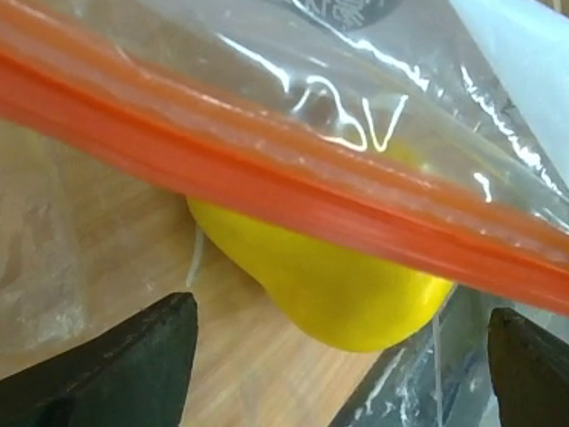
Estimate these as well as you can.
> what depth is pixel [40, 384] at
I'd say 9.0cm.
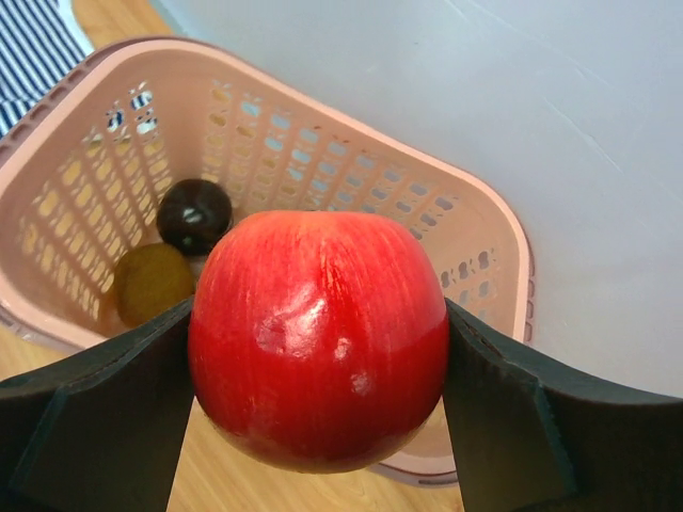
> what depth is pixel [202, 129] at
I'd say 31.5cm.
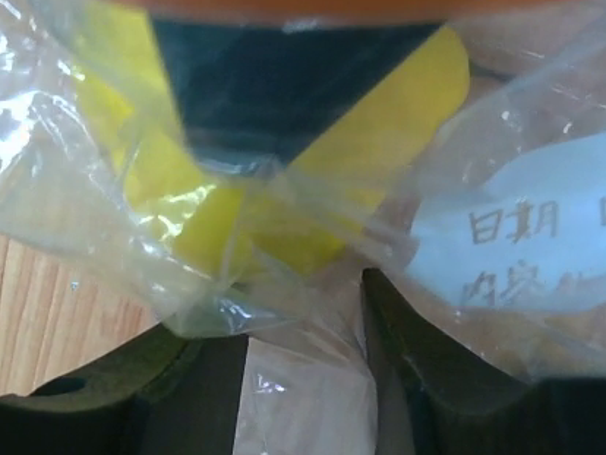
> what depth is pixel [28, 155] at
I'd say 15.8cm.
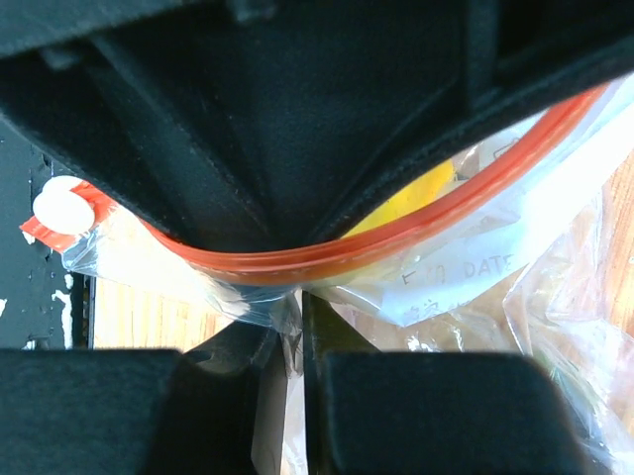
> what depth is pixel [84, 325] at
I'd say 19.3cm.
